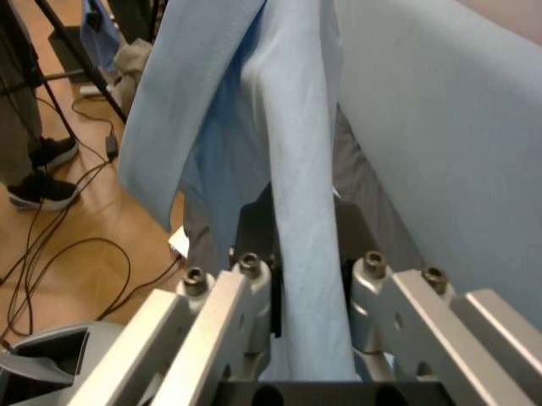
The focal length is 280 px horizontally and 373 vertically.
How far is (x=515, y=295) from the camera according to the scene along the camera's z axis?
19.82 inches

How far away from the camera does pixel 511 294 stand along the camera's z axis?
20.04 inches
